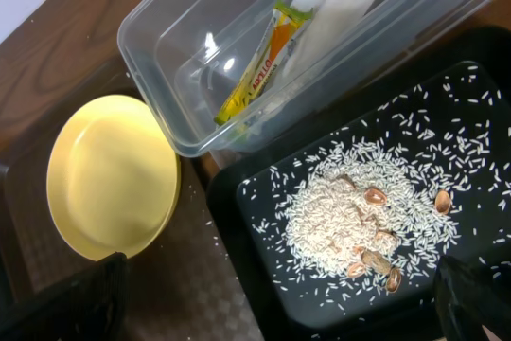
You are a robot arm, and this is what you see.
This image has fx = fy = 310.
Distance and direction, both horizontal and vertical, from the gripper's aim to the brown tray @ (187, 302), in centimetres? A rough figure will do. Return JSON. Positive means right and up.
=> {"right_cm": -9, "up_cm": -19}
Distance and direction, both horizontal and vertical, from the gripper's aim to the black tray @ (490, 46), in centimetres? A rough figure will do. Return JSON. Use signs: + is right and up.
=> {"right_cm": 17, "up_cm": 6}
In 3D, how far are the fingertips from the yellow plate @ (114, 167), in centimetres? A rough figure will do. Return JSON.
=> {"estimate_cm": 33}
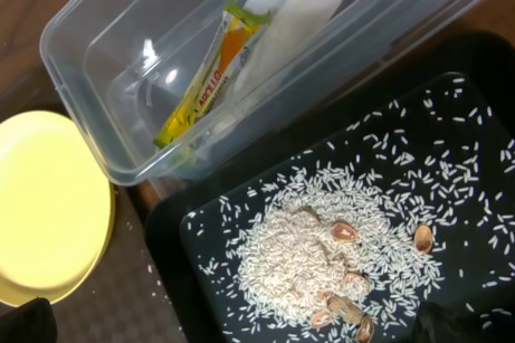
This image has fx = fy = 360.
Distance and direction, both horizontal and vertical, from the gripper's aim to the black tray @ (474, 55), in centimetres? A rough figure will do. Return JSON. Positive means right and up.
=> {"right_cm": 16, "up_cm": 6}
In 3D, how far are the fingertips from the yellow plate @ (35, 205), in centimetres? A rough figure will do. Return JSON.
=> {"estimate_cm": 33}
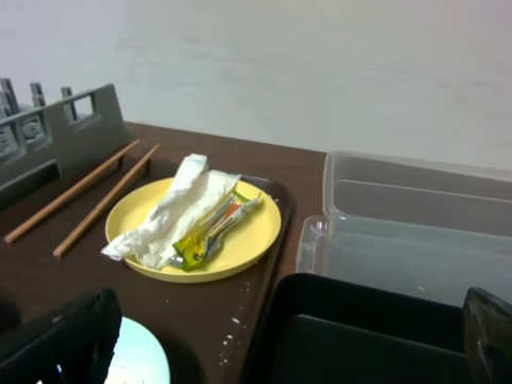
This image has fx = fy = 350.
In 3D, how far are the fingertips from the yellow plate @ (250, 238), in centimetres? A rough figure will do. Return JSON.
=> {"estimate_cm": 29}
